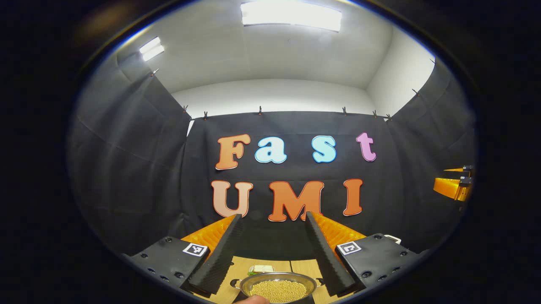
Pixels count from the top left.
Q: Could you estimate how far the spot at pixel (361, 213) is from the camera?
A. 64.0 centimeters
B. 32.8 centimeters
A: A. 64.0 centimeters
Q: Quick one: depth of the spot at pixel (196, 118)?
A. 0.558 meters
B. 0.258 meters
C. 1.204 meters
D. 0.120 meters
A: C. 1.204 meters
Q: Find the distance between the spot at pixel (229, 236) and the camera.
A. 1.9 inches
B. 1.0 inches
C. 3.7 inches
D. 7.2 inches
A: C. 3.7 inches
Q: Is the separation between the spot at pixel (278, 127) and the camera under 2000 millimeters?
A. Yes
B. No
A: A. Yes
